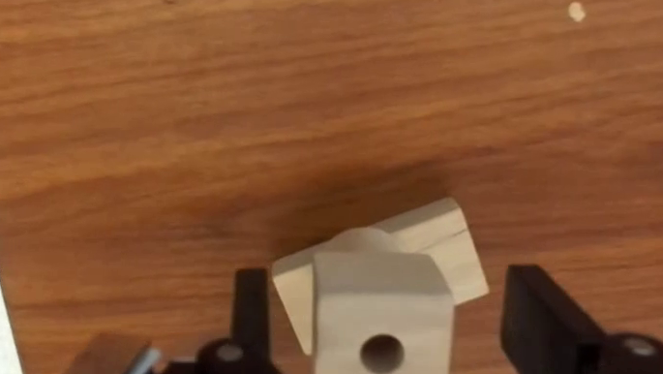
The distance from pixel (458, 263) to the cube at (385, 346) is 56 millimeters.
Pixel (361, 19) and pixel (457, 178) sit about 56 millimeters from each other.
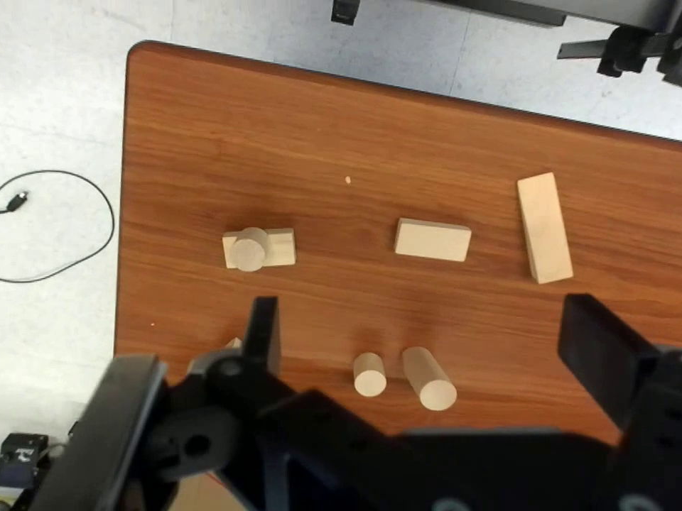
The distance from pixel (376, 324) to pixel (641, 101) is 982 millimeters.
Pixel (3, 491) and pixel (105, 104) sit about 1195 millimeters from each other.
